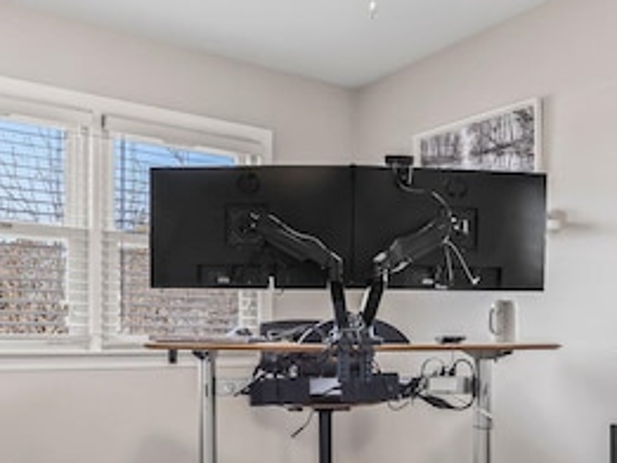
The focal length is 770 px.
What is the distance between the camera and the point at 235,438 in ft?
12.4

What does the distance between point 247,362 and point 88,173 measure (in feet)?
3.92

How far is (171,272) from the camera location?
8.57 feet

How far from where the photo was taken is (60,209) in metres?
3.41

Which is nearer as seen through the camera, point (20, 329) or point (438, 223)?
point (438, 223)

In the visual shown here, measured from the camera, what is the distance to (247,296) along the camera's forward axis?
4.00 metres

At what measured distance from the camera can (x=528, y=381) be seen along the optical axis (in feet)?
10.8

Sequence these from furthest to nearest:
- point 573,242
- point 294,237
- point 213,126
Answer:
point 213,126 > point 573,242 > point 294,237

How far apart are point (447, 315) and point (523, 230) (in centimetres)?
102

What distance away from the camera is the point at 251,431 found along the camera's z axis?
12.6 ft

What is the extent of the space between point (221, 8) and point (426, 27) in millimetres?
927

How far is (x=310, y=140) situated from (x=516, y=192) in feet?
5.54

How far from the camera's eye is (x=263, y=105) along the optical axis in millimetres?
4106

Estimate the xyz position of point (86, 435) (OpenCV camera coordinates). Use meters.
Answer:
(-0.98, 0.90, 3.31)

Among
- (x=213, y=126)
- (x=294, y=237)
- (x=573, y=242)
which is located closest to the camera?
(x=294, y=237)

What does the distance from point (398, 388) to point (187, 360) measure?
1.32 m

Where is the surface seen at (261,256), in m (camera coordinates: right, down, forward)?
(-0.16, 0.09, 2.63)

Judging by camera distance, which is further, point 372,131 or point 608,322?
point 372,131

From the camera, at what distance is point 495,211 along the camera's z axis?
275 centimetres

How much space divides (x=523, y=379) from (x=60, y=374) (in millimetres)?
2002

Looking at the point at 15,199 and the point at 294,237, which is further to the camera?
the point at 15,199

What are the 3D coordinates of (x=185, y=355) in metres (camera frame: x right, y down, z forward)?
(-0.59, 0.60, 3.64)

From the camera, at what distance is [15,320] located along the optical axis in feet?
10.6
